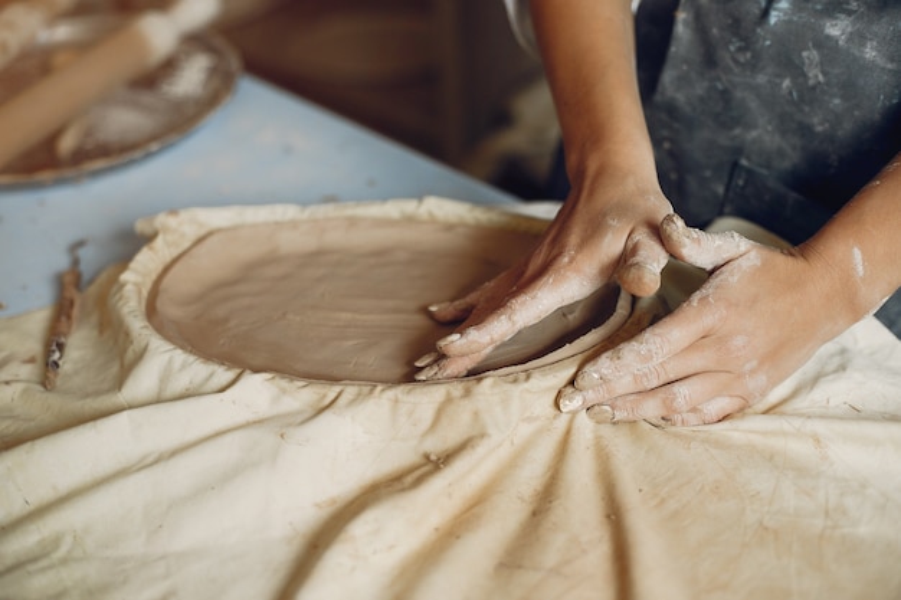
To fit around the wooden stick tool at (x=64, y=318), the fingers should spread 1.4 centimetres.
